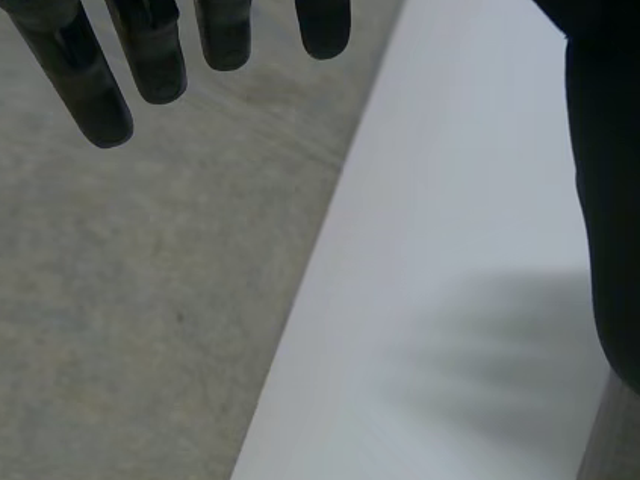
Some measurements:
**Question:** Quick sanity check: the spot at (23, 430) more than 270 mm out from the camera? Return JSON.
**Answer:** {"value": true}

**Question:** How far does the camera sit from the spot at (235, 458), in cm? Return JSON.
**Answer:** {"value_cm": 56.3}

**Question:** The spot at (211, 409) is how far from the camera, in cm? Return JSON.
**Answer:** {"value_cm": 56.0}

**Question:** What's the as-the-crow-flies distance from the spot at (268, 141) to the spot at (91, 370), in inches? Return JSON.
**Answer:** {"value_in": 10.7}

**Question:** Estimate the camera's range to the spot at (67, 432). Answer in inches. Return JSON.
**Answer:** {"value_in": 20.1}

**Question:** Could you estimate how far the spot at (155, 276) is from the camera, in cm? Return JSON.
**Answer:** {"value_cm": 55.0}

